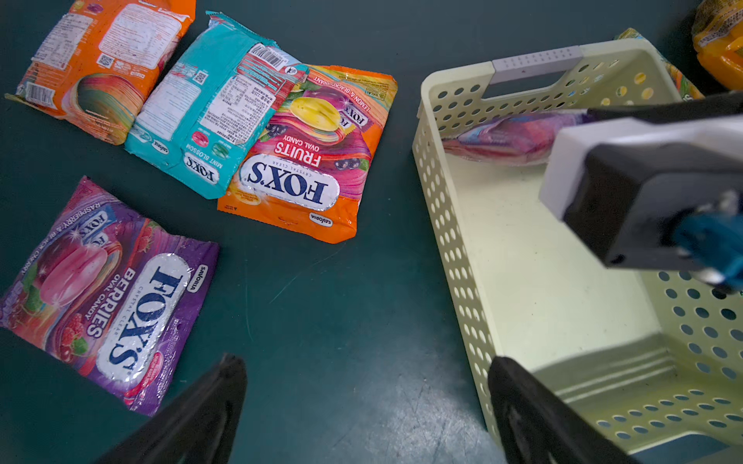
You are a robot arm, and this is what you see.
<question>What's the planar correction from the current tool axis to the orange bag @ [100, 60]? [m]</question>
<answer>Move 0.271m to the left and 0.108m up.</answer>
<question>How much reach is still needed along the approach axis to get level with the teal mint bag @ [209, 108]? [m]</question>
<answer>The teal mint bag @ [209, 108] is 0.207m ahead.</answer>
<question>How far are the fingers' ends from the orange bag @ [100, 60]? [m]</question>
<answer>0.379m.</answer>
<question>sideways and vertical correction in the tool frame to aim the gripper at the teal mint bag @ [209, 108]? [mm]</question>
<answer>Move 151mm to the left and 68mm up.</answer>
